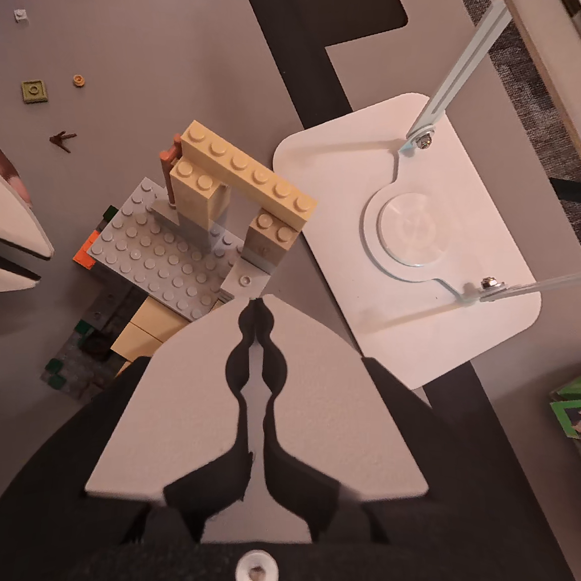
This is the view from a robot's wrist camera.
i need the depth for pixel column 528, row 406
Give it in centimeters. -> approx. 30.6 cm
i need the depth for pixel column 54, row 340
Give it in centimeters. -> approx. 23.7 cm
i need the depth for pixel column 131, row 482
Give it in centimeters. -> approx. 6.0 cm
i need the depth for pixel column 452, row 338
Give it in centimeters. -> approx. 30.1 cm
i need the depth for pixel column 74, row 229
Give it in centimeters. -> approx. 25.7 cm
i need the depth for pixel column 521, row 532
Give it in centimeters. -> approx. 5.9 cm
